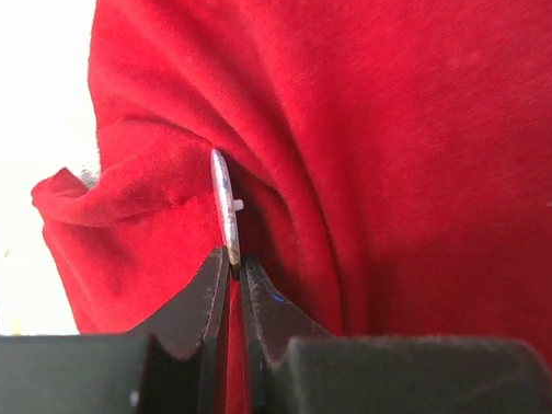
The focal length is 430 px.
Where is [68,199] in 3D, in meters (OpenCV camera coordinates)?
(-0.100, -0.003, 0.199)

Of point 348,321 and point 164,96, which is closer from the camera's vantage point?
point 348,321

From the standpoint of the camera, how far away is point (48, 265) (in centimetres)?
28.5

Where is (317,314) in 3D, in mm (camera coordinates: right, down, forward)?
(12, 31, 124)

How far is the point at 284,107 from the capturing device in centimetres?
12.4

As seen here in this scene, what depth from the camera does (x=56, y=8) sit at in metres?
0.230

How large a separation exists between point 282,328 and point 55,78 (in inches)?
9.03

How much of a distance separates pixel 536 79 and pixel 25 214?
1.060 ft

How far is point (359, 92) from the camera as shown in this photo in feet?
0.376

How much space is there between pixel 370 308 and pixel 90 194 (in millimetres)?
133

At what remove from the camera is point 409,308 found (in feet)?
0.366

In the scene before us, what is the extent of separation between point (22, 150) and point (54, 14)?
105 mm

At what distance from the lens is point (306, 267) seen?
0.126m

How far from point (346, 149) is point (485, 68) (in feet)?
0.123

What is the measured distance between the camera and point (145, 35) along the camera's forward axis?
154mm

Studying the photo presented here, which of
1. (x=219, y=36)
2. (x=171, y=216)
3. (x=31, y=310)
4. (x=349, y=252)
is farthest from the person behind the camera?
(x=31, y=310)

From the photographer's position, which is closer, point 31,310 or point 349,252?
point 349,252

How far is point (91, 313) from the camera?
216 mm

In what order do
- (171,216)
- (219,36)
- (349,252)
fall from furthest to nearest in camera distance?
(171,216), (219,36), (349,252)

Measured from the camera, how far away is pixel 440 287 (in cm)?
10.6

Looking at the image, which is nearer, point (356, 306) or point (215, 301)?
point (215, 301)

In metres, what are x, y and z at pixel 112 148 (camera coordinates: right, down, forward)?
(-0.075, -0.027, 0.193)

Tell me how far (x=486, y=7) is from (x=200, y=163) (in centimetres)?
9.6
